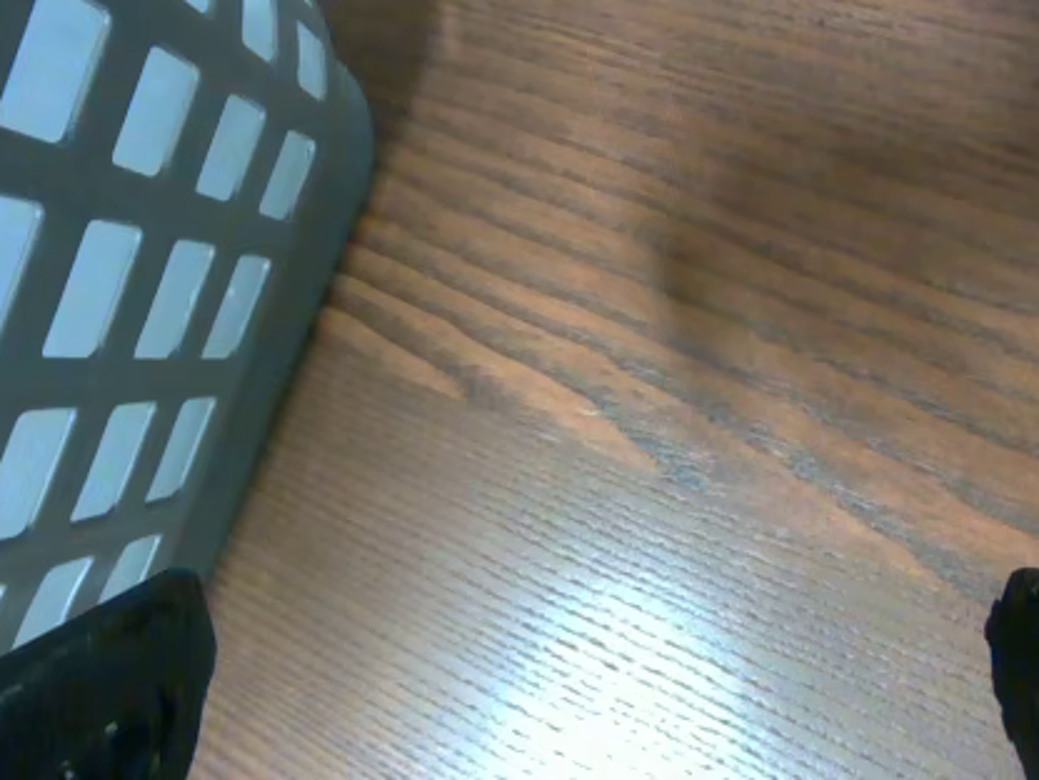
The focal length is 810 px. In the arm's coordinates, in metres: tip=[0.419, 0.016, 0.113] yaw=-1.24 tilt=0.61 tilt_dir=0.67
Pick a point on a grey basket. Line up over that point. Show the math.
Grey basket: pixel (78, 126)
Going straight down, the gripper lands at: (693, 515)
Error right in the picture ≈ -0.086 m
Error up in the picture ≈ 0.069 m
Picture right, in the arm's axes = (cos(yaw), sin(yaw)) = (cos(-1.24), sin(-1.24)) = (0.325, -0.946)
Picture up, in the arm's axes = (-sin(yaw), cos(yaw)) = (0.946, 0.325)
Move = error right * picture right + error up * picture up = -0.086 * (0.325, -0.946) + 0.069 * (0.946, 0.325) = (0.037, 0.104) m
New position = tip + move = (0.419, 0.016) + (0.037, 0.104) = (0.456, 0.120) m
Distance to move = sqrt(0.037^2 + 0.104^2) = 0.110 m
Lined up before moving (within 0.02 m)? 0.110 >= 0.02, so no
